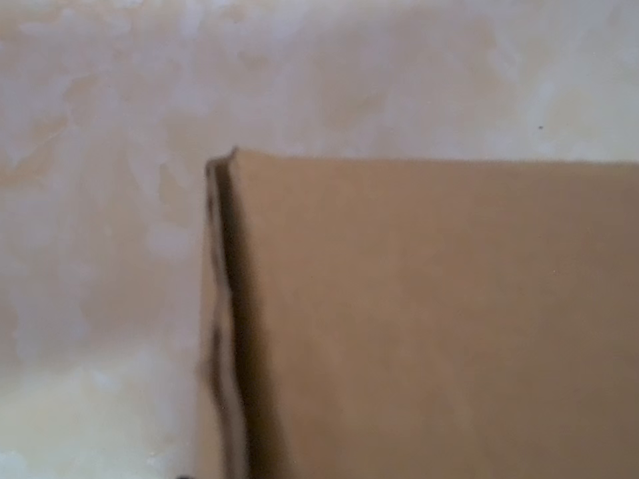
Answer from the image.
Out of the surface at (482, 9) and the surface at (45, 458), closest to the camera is the surface at (45, 458).
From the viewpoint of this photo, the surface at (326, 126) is 18.3 centimetres away.
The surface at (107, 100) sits 15.3 centimetres from the camera.
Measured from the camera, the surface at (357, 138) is 18.8 centimetres away.
